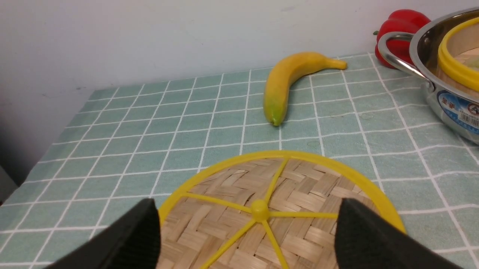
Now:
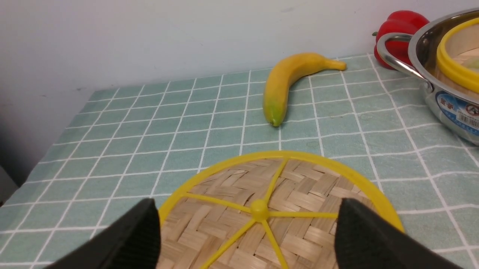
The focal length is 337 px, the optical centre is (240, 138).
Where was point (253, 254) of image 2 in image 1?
[254, 254]
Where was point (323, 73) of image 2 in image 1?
[324, 72]
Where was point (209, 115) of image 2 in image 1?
[209, 114]
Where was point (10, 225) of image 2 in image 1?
[9, 224]
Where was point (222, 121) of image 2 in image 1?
[222, 120]
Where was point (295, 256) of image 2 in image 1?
[296, 256]
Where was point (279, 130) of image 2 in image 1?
[279, 130]
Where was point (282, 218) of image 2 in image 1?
[282, 218]
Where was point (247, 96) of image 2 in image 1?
[248, 96]
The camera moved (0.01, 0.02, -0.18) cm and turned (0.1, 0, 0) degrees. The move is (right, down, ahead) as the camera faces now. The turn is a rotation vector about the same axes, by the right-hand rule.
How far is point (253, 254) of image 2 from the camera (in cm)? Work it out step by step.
Match in image 1: (254, 254)
Lens distortion: small
With the camera's turn undone = (254, 254) rotated by (-0.1, 0, 0) degrees = (254, 255)
Shift in x = 254 - 253 = 1 px, too small to triangulate
Depth ≈ 25.0 cm
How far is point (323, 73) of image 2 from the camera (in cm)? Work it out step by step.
Match in image 1: (324, 72)
Lens distortion: small
With the camera's turn undone = (324, 72) rotated by (-0.1, 0, 0) degrees = (324, 73)
Shift in x = 324 - 323 = 1 px, too small to triangulate
Depth ≈ 48.5 cm
